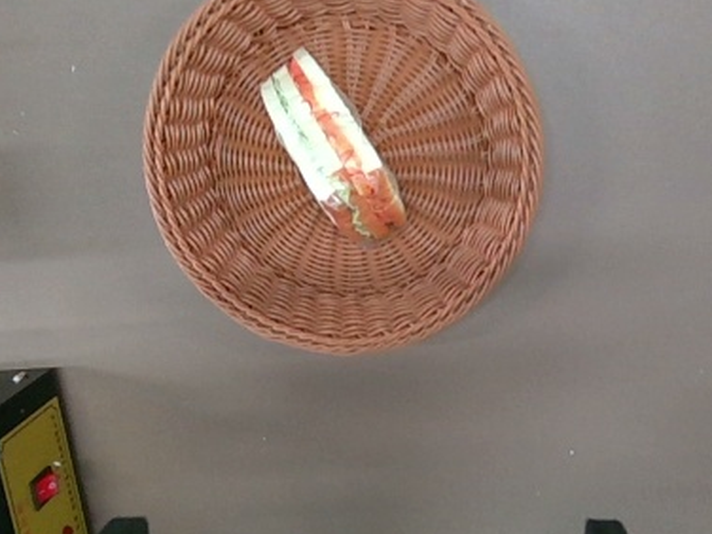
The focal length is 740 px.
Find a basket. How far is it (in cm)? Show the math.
Location: (226, 249)
Edges: (142, 151), (542, 151)
Apparent size = 542 - 142 = 400 px
Physical size ~ 29.4 cm
Distance from the camera = focal length * physical size / apparent size = 740 * 29.4 / 400 = 54.4 cm
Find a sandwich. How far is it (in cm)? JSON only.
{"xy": [330, 144], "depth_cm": 48.5}
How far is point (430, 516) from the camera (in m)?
0.677
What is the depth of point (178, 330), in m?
0.635
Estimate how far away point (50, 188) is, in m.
0.605
